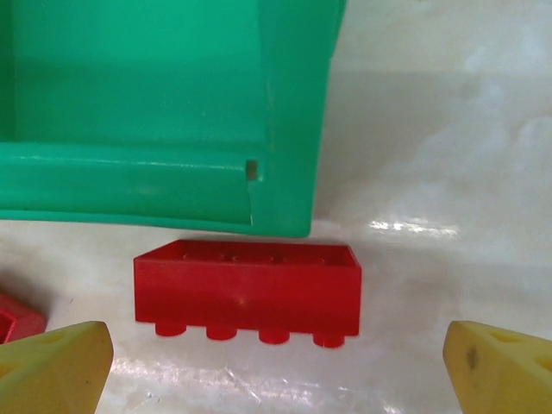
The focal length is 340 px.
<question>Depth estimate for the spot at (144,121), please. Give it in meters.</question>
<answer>It's about 0.123 meters away.</answer>
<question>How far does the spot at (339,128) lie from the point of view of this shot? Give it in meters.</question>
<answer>0.117 meters or so.</answer>
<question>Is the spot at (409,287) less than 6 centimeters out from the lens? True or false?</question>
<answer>False.</answer>
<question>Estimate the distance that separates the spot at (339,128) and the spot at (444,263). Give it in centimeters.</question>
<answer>Around 5.9 centimeters.</answer>
